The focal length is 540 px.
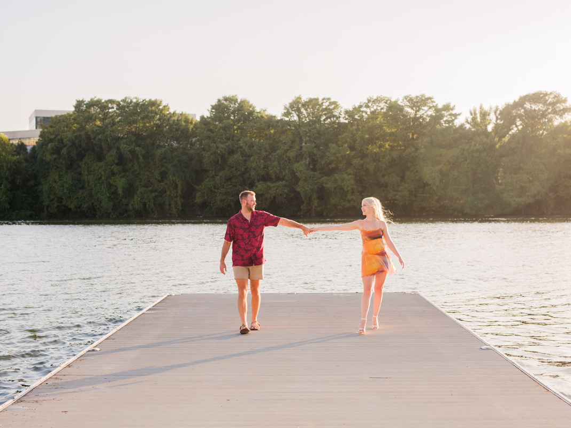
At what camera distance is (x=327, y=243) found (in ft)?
89.9

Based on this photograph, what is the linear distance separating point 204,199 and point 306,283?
48479 millimetres

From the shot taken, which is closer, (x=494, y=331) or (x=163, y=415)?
(x=163, y=415)

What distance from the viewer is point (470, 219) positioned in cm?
5138

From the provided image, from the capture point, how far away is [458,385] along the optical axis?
4635mm

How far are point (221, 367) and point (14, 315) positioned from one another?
6790mm

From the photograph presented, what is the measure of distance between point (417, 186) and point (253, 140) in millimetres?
18890

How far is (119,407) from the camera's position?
4170 millimetres

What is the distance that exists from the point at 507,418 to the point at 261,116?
205ft

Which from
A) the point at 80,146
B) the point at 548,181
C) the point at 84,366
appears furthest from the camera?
the point at 80,146

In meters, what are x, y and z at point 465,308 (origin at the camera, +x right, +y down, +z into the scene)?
(3.56, 1.88, 10.74)

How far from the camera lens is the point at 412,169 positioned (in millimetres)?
59729

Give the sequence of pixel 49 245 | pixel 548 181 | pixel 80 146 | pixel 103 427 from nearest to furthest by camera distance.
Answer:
pixel 103 427, pixel 49 245, pixel 548 181, pixel 80 146

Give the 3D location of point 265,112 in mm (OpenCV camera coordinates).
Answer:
(-2469, -12327, 66066)

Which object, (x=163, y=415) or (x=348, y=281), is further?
(x=348, y=281)

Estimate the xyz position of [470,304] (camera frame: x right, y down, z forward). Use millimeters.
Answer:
(3822, 1872, 11213)

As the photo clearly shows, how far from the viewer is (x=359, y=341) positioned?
20.7 ft

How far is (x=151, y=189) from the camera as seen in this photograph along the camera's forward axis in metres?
62.6

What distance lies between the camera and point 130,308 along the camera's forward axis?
11192mm

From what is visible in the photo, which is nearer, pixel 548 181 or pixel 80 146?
pixel 548 181

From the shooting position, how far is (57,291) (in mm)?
13243

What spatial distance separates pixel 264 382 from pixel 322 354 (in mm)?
1102

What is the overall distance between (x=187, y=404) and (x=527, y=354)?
16.9 ft
